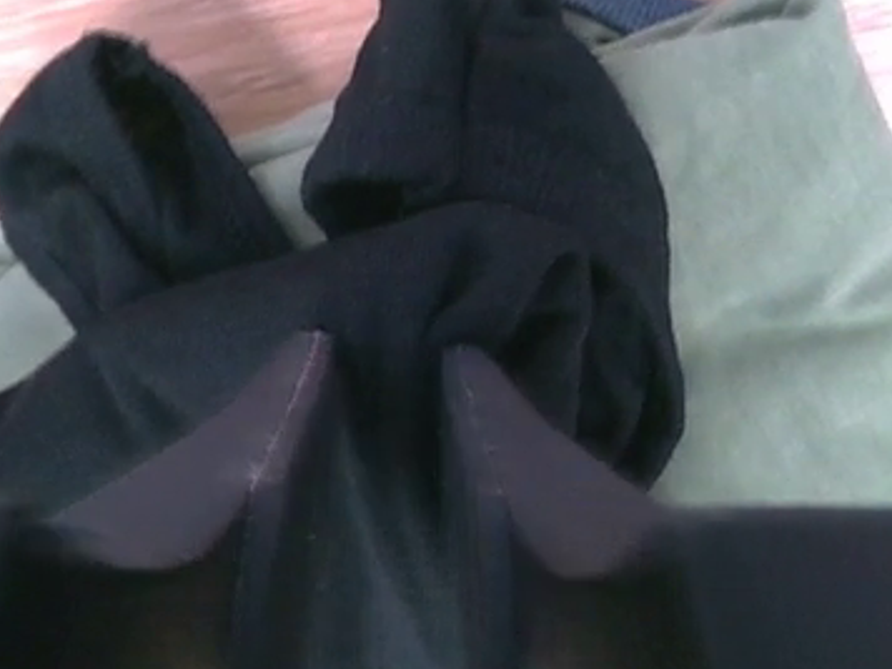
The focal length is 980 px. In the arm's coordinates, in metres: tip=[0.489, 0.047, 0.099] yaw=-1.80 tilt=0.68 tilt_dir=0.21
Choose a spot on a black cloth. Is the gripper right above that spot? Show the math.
Black cloth: pixel (447, 216)
Spot straight below the gripper: (381, 357)
Error right in the image ≈ 0.008 m
Error up in the image ≈ 0.021 m
Image right, in the arm's axes = (cos(yaw), sin(yaw)) = (cos(-1.80), sin(-1.80)) = (-0.227, -0.974)
Image up, in the arm's axes = (-sin(yaw), cos(yaw)) = (0.974, -0.227)
Move = error right × image right + error up × image up = 0.008 × (-0.227, -0.974) + 0.021 × (0.974, -0.227) = (0.019, -0.013) m
Target = tip + move = (0.489, 0.047) + (0.019, -0.013) = (0.508, 0.034) m
Distance to move = √(0.019² + (-0.013)²) = 0.023 m
Lined up (within 0.02 m)? 0.023 ≥ 0.02, so no
